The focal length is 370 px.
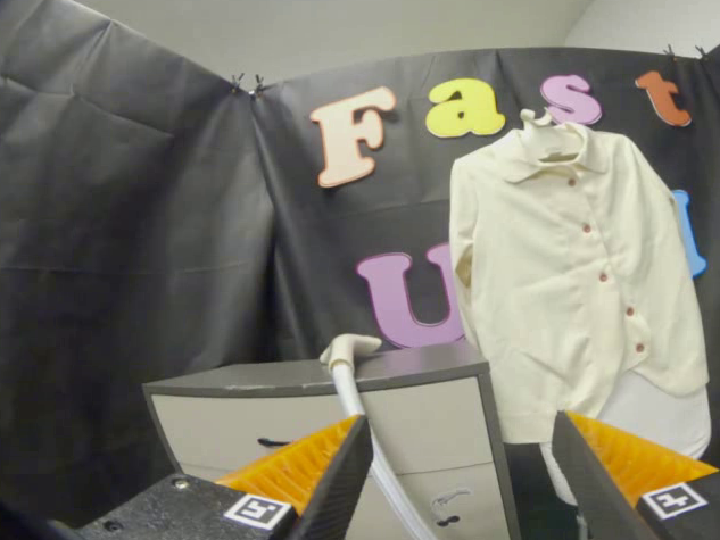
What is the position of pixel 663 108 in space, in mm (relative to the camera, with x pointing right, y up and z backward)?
(1057, 703, -901)

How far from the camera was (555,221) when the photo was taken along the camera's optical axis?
23.42 inches

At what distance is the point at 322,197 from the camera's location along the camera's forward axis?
1.10 m

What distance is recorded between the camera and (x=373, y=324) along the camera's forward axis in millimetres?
1022

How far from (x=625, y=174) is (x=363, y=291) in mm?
741

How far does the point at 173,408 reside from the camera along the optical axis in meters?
0.53

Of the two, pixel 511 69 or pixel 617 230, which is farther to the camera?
pixel 511 69

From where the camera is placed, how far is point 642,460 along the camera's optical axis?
0.262ft

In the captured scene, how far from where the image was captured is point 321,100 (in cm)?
115.2

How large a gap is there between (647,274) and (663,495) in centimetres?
65.3

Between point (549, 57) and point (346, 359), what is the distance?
1.34 m

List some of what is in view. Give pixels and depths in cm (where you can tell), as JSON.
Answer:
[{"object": "black cloth wall", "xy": [69, 235]}, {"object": "cream shirt", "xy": [576, 270], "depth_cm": 56.7}, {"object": "grey drawer cabinet", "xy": [422, 474], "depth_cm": 45.4}]

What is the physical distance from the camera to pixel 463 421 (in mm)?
444

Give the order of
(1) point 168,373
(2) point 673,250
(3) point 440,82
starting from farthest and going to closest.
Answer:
1. (3) point 440,82
2. (1) point 168,373
3. (2) point 673,250

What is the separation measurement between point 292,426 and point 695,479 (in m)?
0.51

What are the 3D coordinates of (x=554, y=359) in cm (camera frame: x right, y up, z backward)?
(31.6, -17.8, -54.6)

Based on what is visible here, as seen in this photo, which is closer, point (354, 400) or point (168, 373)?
point (354, 400)

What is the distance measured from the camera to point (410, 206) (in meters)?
1.03
